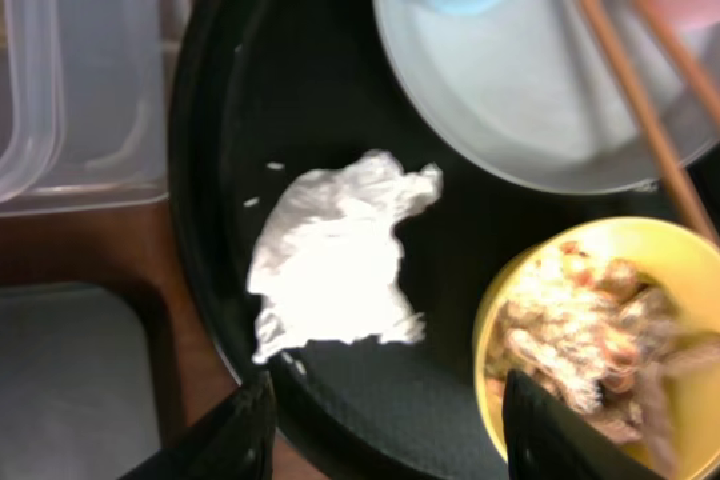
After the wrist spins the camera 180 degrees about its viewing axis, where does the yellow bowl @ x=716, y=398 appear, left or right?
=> left
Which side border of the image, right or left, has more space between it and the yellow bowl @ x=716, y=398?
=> left
